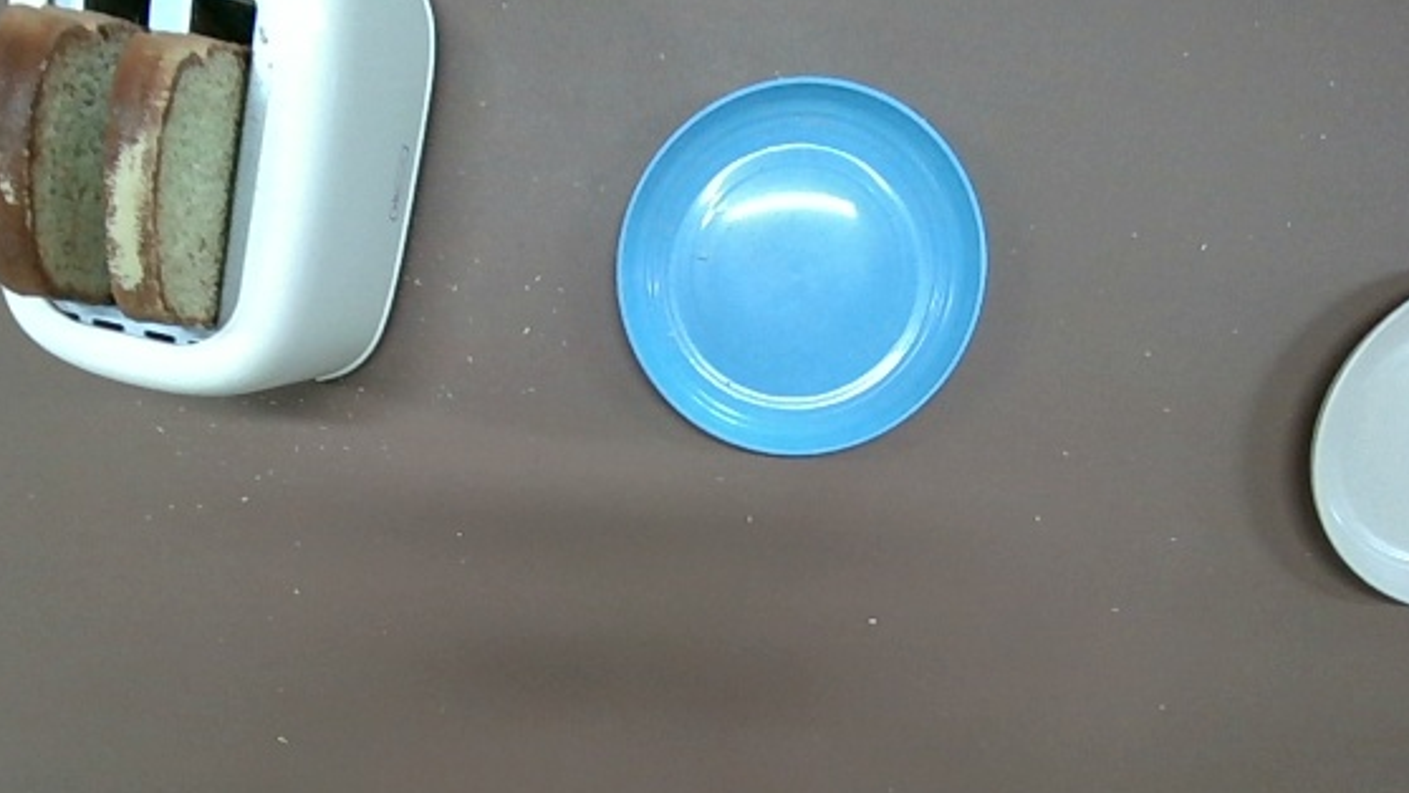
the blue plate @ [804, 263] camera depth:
542 millimeters
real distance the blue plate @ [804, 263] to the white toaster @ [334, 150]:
258 millimeters
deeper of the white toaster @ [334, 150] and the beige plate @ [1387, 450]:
the beige plate
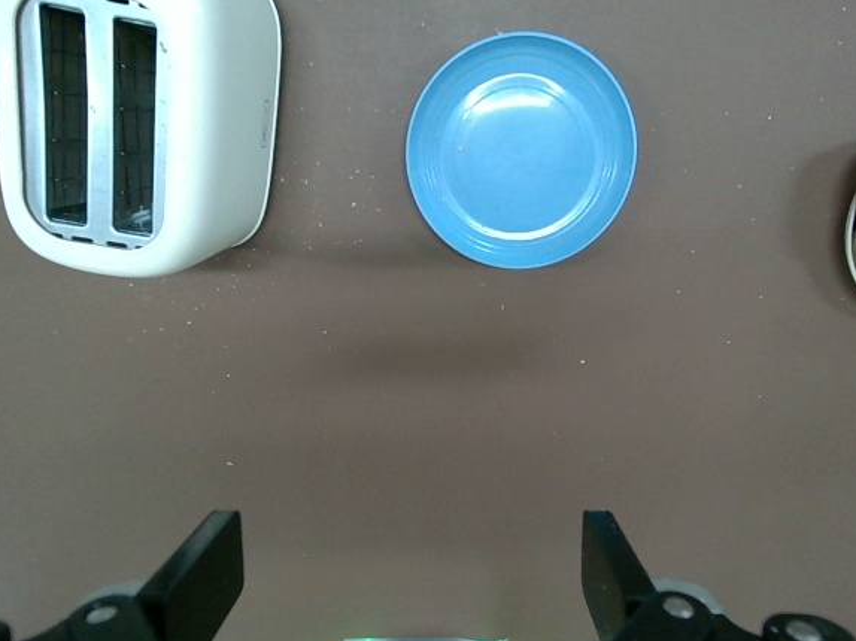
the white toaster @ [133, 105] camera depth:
373 millimeters
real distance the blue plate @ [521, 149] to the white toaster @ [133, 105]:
303 millimeters
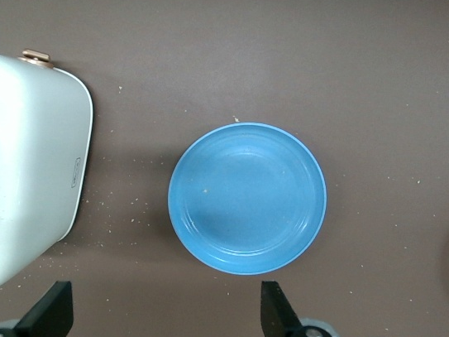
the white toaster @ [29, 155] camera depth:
281 millimeters
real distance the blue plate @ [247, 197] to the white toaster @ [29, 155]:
266 millimeters
